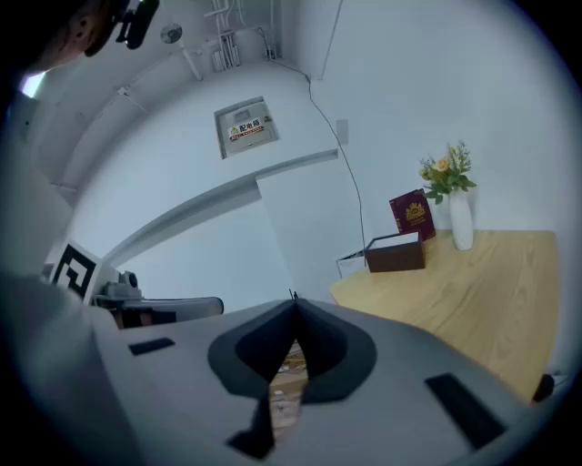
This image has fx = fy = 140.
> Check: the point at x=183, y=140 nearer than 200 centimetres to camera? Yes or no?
yes
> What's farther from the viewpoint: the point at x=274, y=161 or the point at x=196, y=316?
the point at x=274, y=161
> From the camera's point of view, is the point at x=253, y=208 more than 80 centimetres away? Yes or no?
yes
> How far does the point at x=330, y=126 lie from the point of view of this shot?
89.6 centimetres
